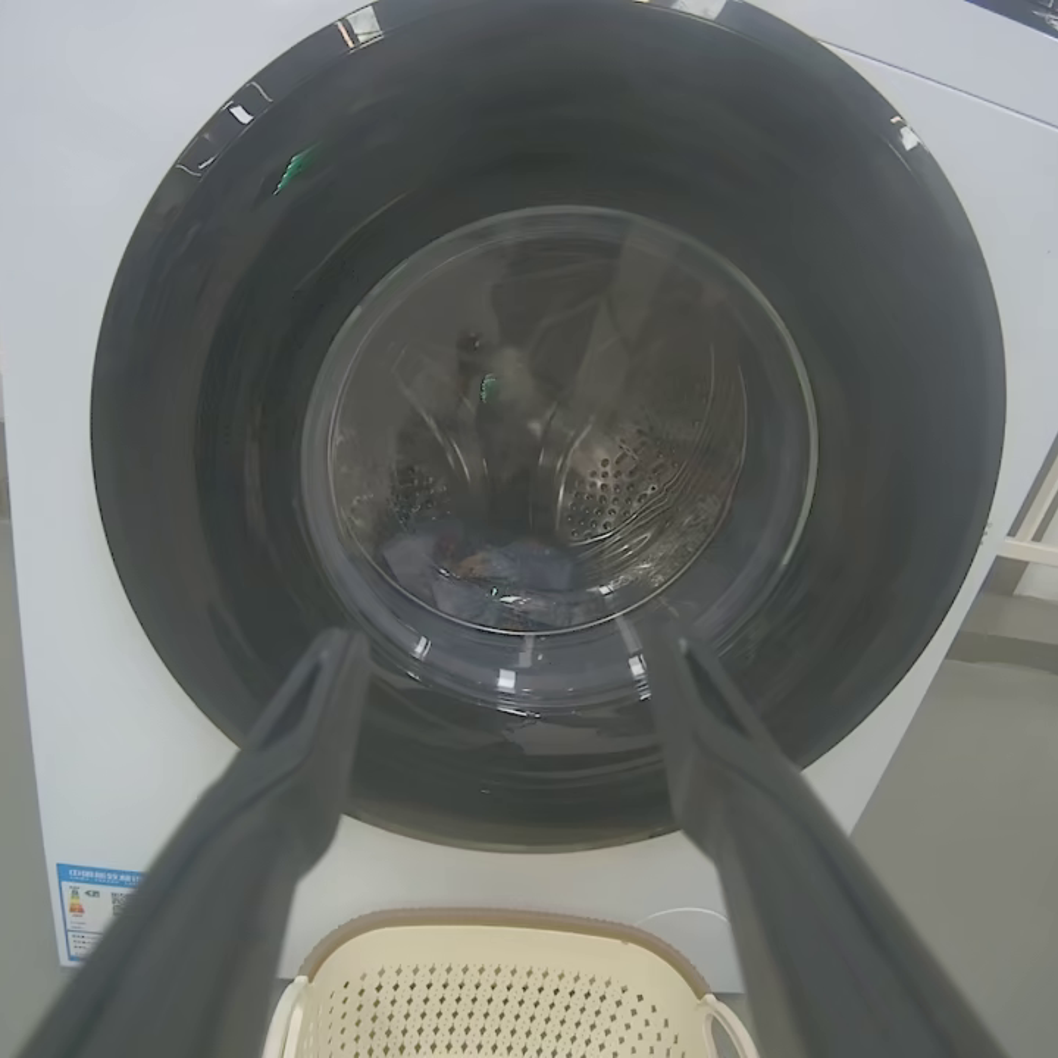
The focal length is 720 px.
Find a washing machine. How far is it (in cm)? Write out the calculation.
Position in the image: (556, 313)
Edges: (12, 494), (1023, 494)
Apparent span = 1023 - 12 = 1011 px
Actual span: about 60.2 cm
Distance = focal length * actual span / apparent span = 720 * 60.2 / 1011 = 42.9 cm
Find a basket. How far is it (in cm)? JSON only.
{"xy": [425, 982], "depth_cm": 55.4}
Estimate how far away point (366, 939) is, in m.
0.529
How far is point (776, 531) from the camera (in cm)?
44.8
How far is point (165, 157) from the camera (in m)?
0.329
